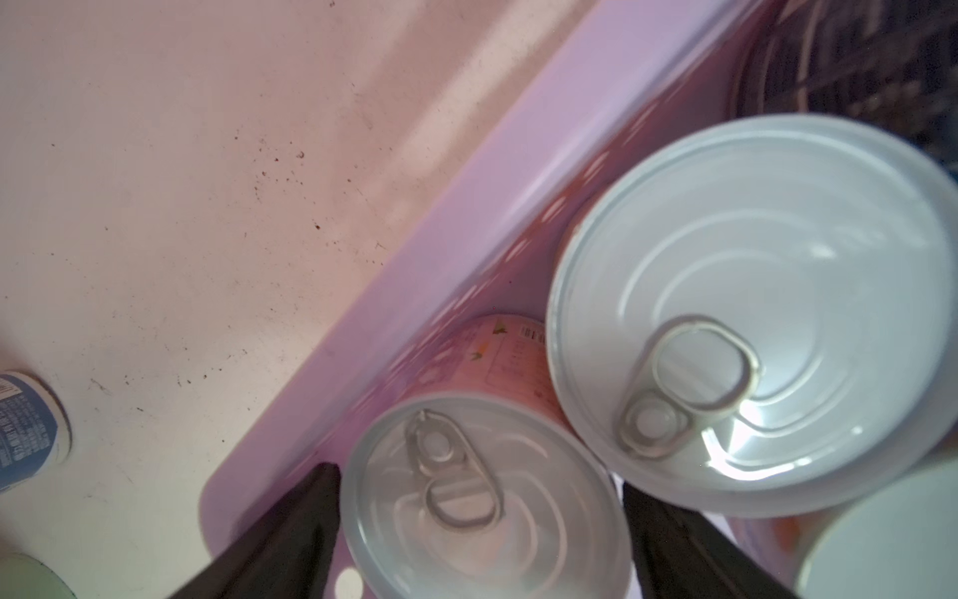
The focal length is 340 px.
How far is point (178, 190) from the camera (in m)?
0.164
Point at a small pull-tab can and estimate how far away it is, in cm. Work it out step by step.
Location: (518, 544)
Opposite edges: (348, 456), (594, 456)
Apparent size = 594 − 348 = 246 px
Actual size ≈ 6.1 cm
Distance from the camera = focal length × actual size ÷ apparent size = 340 × 6.1 ÷ 246 = 8.4 cm
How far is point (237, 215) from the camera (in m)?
0.160
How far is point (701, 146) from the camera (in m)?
0.063
